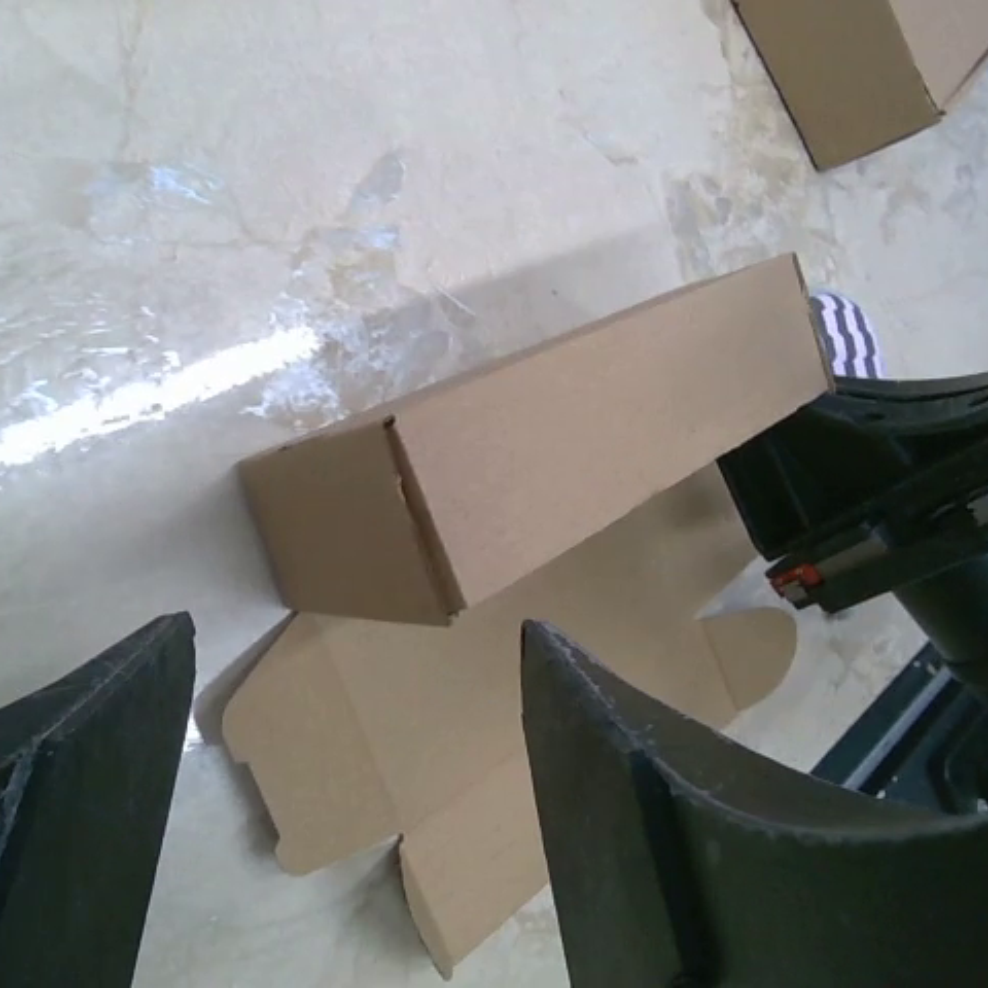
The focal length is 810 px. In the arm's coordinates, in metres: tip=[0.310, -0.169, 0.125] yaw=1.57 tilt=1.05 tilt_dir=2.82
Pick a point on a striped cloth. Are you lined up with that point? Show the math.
Striped cloth: at (844, 328)
Where the gripper would land, going straight down: (188, 620)
Error right in the image: about 0.329 m
Error up in the image: about 0.144 m
Image right, in the arm's axes = (cos(yaw), sin(yaw)) = (cos(1.57), sin(1.57)) = (0.001, 1.000)
Image up, in the arm's axes = (-sin(yaw), cos(yaw)) = (-1.000, 0.001)
Move = error right * image right + error up * image up = 0.329 * (0.001, 1.000) + 0.144 * (-1.000, 0.001) = (-0.144, 0.329) m
Goal = tip + move = (0.310, -0.169) + (-0.144, 0.329) = (0.166, 0.160) m
Distance to move = sqrt((-0.144)^2 + 0.329^2) = 0.359 m
Lined up (within 0.02 m)? 0.359 >= 0.02, so no
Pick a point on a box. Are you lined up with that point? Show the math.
Box: at (867, 73)
Where the gripper would land, going straight down: (188, 620)
Error right in the image: about 0.318 m
Error up in the image: about 0.267 m
Image right, in the arm's axes = (cos(yaw), sin(yaw)) = (cos(1.57), sin(1.57)) = (0.001, 1.000)
Image up, in the arm's axes = (-sin(yaw), cos(yaw)) = (-1.000, 0.001)
Move = error right * image right + error up * image up = 0.318 * (0.001, 1.000) + 0.267 * (-1.000, 0.001) = (-0.267, 0.318) m
Goal = tip + move = (0.310, -0.169) + (-0.267, 0.318) = (0.043, 0.149) m
Distance to move = sqrt((-0.267)^2 + 0.318^2) = 0.415 m
Lined up (within 0.02 m)? 0.415 >= 0.02, so no
